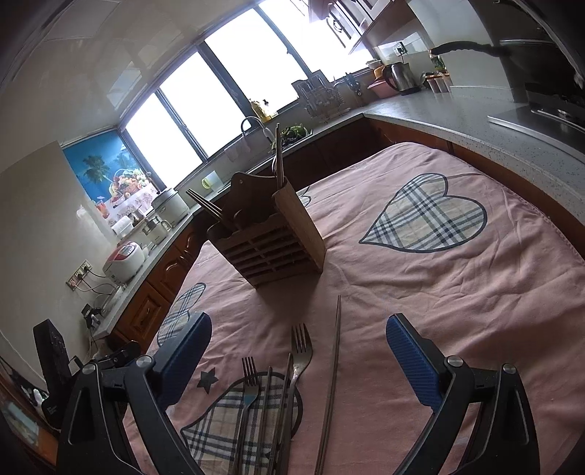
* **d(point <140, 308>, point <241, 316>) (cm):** 97.7
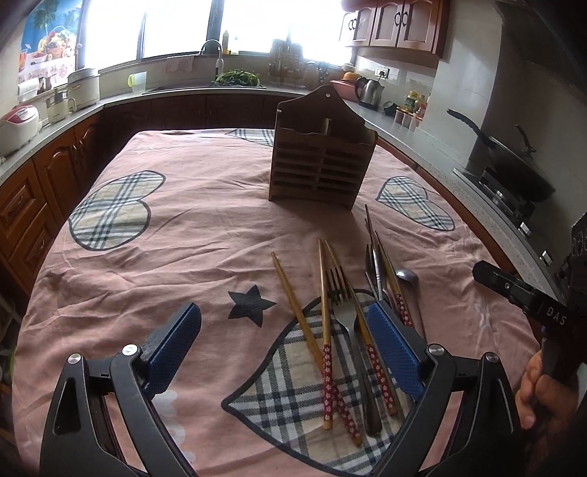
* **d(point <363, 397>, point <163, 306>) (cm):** 20.2
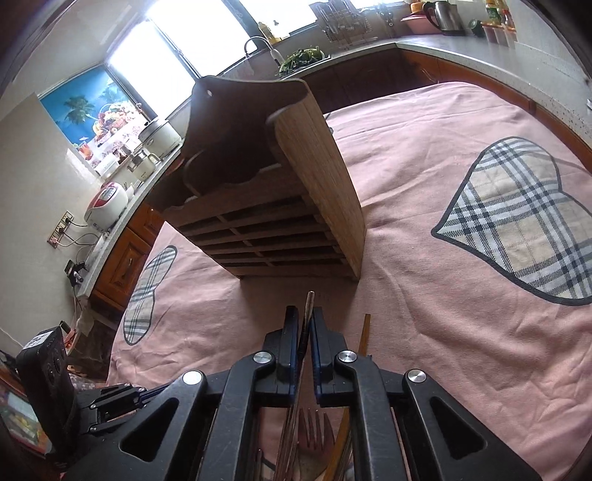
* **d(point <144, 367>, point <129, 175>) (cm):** 158.4
